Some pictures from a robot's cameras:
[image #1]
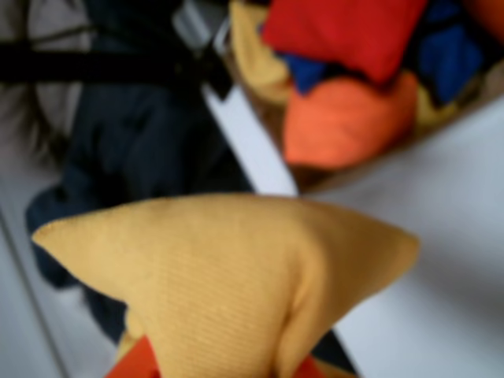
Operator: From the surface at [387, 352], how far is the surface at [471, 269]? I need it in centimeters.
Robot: 15.8 cm
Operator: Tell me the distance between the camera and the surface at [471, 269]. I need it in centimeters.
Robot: 23.9 cm
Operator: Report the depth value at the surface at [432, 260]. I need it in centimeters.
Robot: 25.9 cm
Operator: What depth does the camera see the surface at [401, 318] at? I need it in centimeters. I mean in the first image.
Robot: 30.2 cm
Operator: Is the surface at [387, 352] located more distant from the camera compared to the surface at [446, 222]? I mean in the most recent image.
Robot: yes
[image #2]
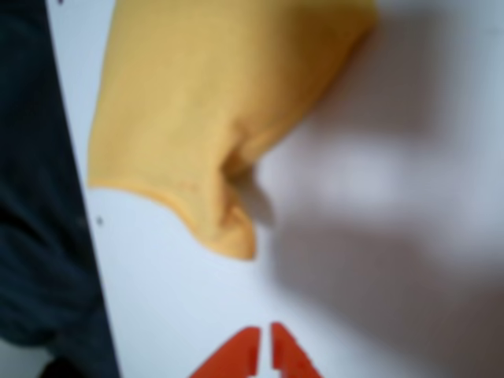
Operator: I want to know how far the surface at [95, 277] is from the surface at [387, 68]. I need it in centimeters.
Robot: 46.8 cm
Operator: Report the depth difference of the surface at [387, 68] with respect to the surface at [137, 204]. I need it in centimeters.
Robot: -10.5 cm
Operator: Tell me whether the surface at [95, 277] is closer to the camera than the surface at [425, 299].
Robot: no
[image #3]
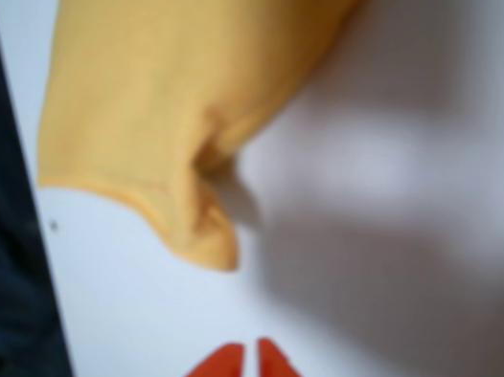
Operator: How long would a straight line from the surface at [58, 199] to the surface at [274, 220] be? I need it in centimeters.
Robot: 15.8 cm
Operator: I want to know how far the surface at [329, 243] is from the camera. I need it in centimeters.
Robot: 11.2 cm
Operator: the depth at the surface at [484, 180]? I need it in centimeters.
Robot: 8.6 cm
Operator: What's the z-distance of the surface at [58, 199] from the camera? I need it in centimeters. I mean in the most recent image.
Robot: 20.7 cm
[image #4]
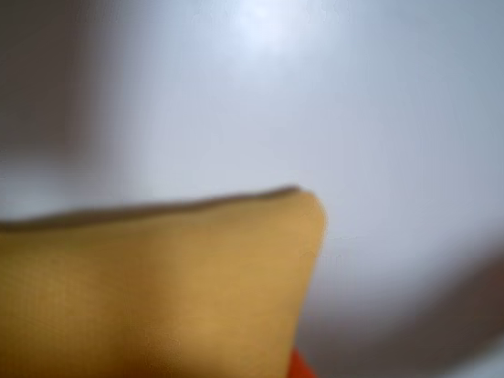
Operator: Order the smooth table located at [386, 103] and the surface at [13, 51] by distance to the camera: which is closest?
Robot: the surface at [13, 51]
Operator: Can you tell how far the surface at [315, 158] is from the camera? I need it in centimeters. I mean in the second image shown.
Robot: 10.2 cm
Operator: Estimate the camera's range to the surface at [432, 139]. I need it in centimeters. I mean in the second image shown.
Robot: 8.1 cm
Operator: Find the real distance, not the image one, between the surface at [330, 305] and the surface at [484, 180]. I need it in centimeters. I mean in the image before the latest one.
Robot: 6.4 cm
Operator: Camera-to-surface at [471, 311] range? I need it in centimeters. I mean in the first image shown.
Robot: 25.0 cm
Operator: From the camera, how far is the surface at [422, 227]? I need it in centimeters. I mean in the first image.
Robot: 25.3 cm
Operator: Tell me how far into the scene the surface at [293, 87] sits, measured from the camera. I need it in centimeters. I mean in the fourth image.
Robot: 8.8 cm
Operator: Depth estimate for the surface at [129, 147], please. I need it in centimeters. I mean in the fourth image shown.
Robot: 8.4 cm
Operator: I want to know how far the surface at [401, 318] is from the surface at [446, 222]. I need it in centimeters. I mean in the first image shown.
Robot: 12.9 cm
